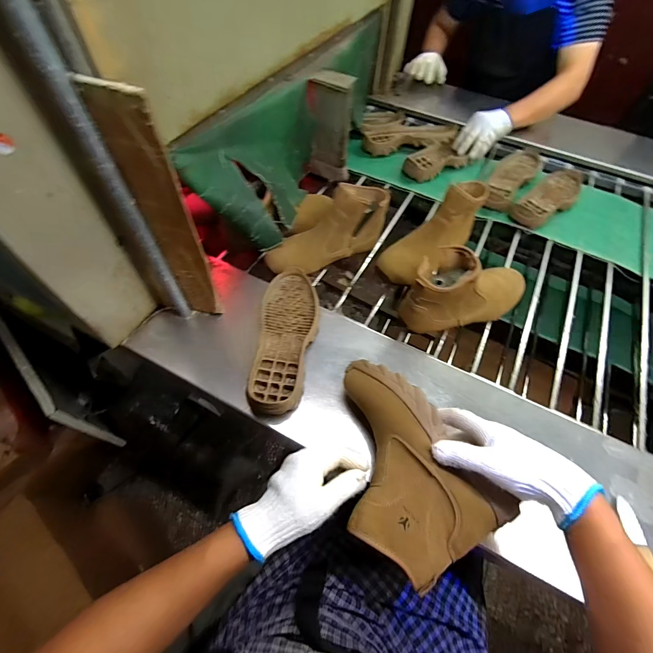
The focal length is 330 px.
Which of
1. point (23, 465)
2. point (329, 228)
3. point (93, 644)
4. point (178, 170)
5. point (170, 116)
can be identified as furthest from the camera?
point (23, 465)

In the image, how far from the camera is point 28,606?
660 mm

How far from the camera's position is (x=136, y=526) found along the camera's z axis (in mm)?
945

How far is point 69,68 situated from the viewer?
0.307 m

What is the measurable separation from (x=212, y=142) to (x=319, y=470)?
0.527 m

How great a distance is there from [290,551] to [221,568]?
188mm

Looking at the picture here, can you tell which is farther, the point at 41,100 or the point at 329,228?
the point at 329,228

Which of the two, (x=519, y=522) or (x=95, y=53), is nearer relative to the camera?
(x=95, y=53)

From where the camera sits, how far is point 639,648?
0.270 metres

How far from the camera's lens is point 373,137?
0.947 m

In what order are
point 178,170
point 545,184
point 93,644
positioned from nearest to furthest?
point 93,644 < point 178,170 < point 545,184

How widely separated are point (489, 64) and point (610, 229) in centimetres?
69.1

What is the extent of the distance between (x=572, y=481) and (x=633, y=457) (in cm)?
26.7

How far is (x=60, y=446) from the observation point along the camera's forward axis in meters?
0.872

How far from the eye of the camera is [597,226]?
0.827 metres

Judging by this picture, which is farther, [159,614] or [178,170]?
[178,170]

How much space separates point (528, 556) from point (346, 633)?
0.910 ft

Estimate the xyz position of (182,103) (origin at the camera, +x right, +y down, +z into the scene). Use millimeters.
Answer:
(-205, -317, 472)

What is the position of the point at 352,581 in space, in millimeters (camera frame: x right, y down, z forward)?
(37, 364, 474)

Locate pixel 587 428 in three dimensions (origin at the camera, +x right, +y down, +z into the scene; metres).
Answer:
(0.402, 0.156, 0.511)

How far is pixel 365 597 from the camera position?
18.58 inches

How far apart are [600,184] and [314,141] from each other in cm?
81.0

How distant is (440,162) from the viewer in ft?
2.950
